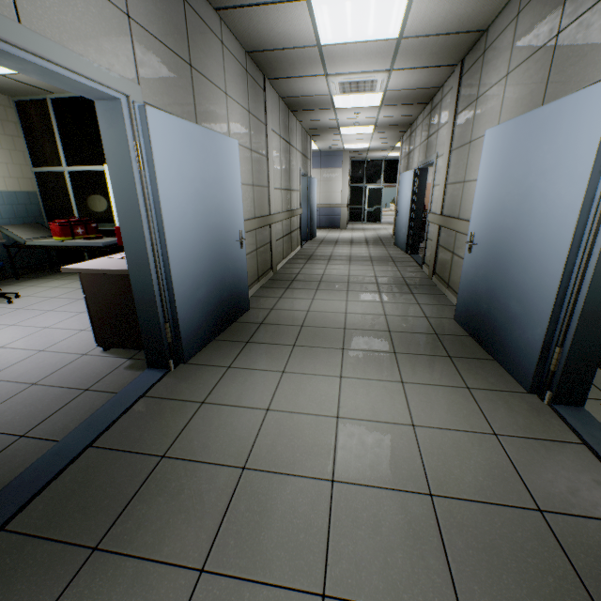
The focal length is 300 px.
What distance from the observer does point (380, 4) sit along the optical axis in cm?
305

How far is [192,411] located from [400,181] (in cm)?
840

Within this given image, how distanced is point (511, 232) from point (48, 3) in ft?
10.9

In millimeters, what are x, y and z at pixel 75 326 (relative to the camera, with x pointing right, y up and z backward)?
(-2706, -311, -3615)

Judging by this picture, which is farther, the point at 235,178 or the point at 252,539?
the point at 235,178

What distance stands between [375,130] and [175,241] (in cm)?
850

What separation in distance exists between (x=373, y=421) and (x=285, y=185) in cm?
589

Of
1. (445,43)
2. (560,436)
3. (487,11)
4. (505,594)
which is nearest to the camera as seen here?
(505,594)

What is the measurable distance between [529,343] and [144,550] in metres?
2.70

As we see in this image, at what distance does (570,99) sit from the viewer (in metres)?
1.92

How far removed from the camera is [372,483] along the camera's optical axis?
1.60m

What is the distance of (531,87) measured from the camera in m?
2.59

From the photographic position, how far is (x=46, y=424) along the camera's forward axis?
6.69 feet

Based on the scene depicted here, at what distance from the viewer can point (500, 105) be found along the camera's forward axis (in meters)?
3.16

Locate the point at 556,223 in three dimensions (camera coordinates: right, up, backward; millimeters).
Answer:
(1720, 514, -2020)

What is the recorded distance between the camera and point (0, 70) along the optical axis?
454cm

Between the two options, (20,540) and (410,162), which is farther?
(410,162)

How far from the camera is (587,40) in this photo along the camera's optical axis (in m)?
1.98

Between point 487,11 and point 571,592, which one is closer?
point 571,592

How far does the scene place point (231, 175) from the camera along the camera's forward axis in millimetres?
3271

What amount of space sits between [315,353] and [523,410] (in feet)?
5.47

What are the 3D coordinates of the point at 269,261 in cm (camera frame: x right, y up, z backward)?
(-58, 74, -573)

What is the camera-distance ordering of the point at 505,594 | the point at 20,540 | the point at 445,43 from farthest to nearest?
the point at 445,43
the point at 20,540
the point at 505,594
